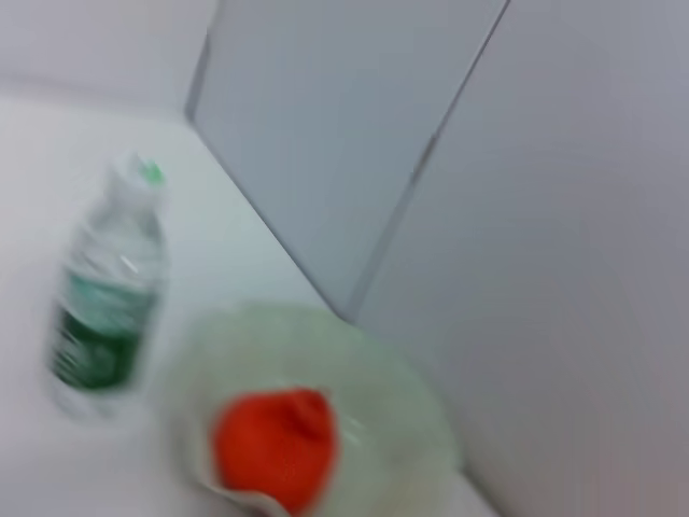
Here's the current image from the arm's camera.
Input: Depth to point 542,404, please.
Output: Estimated at 0.510 m.
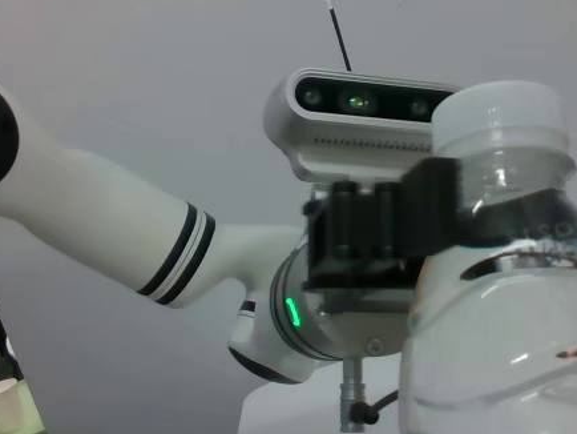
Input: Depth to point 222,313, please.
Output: Estimated at 0.834 m.
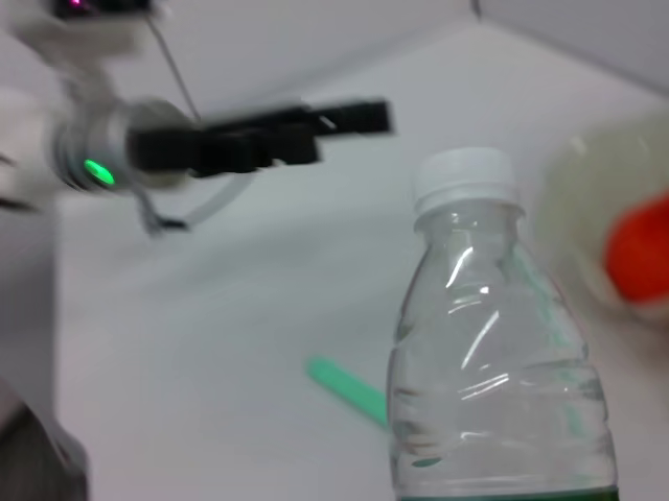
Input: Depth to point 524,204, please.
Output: Estimated at 0.542 m.
